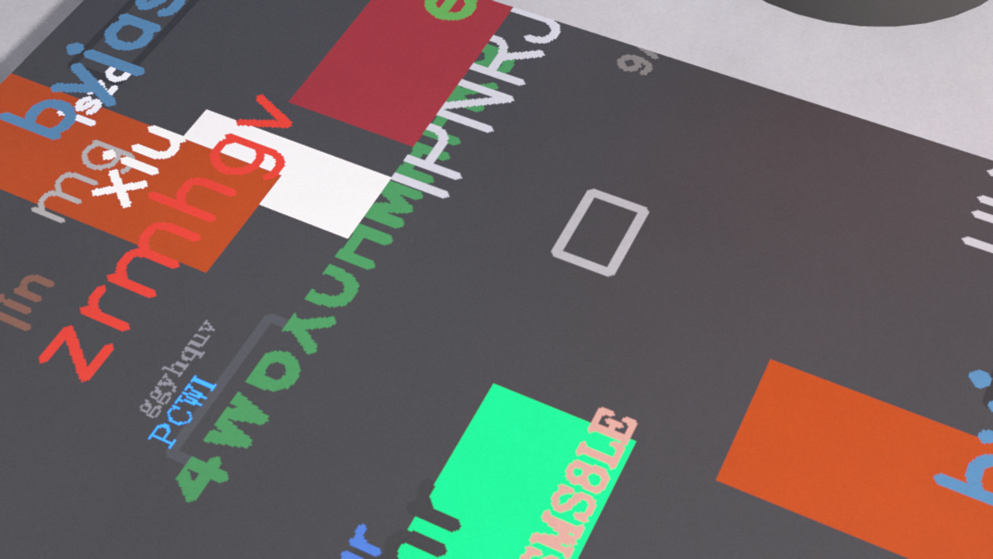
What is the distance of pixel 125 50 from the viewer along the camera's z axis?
0.269m

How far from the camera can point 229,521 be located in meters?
0.207

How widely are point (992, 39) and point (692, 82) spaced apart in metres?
0.068

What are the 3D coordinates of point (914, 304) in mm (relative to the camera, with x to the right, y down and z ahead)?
(69, 4, 229)

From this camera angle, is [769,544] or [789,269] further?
[789,269]

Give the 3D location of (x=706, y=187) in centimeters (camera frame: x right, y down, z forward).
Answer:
(3.7, -1.6, 24.6)

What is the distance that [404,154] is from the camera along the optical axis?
0.252 meters

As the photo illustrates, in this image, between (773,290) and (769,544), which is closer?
(769,544)

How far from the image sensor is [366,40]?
0.270 metres

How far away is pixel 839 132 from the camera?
253mm

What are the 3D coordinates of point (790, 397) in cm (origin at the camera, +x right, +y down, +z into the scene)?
(4.6, 1.9, 21.9)

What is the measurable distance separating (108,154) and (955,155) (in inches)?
5.99

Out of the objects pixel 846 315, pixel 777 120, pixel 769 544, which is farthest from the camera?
pixel 777 120

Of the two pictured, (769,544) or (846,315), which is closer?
(769,544)

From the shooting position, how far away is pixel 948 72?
27.7 centimetres

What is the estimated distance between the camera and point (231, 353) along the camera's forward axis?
0.740 ft

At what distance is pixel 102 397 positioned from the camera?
22.1cm

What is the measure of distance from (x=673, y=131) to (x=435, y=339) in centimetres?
6.2

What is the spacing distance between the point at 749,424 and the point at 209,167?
106 millimetres

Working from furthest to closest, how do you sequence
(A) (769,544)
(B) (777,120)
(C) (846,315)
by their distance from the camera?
(B) (777,120), (C) (846,315), (A) (769,544)

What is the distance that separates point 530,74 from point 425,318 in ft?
0.195

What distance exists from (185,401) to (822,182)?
0.378 feet

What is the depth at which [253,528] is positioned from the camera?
206 millimetres
